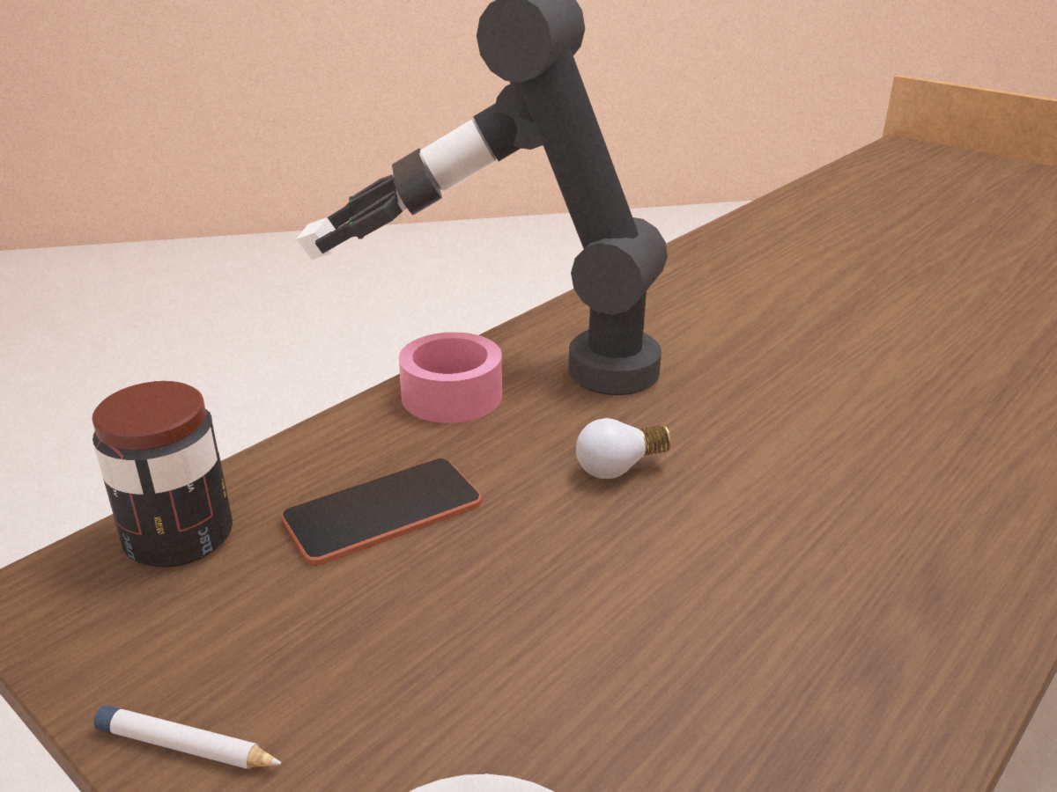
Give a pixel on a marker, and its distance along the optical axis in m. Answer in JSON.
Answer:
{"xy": [182, 737], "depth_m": 0.592}

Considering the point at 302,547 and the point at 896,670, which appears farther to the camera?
the point at 302,547

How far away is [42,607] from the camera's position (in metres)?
0.71

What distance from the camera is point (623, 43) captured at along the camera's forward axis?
3.05 meters

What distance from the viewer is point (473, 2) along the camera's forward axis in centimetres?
289.2

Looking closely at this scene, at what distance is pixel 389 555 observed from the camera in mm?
762

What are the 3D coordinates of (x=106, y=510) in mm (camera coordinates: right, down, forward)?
(-829, 225, 1851)

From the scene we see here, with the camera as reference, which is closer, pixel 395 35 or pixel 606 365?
pixel 606 365

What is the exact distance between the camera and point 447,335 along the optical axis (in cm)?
99.0

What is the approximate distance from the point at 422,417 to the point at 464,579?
0.24 m

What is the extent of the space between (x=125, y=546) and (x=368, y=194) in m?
0.52

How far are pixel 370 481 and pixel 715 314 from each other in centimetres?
51.2

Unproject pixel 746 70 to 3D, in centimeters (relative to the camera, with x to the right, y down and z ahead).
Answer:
(73.3, -109.5, 317.3)

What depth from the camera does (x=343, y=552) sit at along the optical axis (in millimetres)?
757

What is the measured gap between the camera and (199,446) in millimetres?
714

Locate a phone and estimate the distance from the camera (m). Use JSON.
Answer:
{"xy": [379, 510], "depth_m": 0.799}

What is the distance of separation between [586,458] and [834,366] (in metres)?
0.36

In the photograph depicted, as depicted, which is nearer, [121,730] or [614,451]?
[121,730]

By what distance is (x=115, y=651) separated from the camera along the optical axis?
26.46 inches
